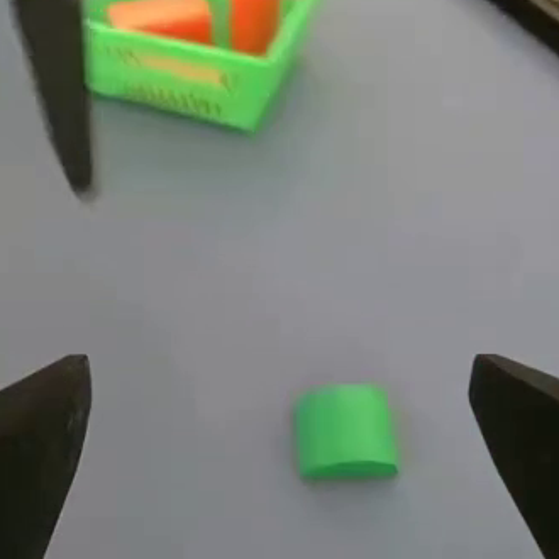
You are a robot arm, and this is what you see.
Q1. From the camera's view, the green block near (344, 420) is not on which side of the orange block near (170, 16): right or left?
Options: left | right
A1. left

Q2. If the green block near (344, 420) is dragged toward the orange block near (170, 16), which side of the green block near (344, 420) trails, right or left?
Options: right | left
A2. right

